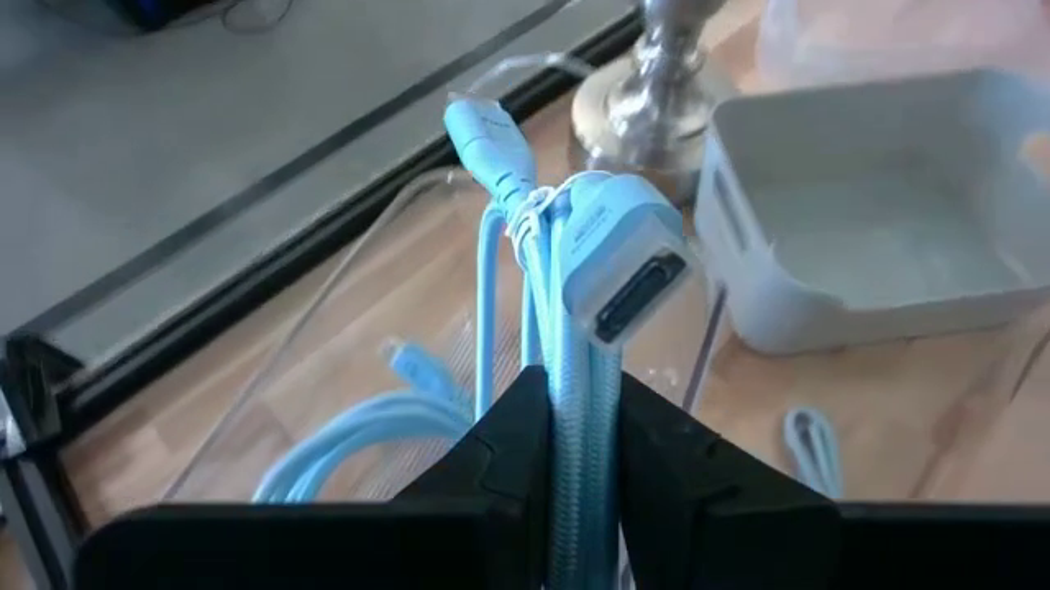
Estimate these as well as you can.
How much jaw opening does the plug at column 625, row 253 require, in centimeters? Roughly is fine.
2 centimeters.
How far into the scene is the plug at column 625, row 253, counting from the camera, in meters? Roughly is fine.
0.08 meters.
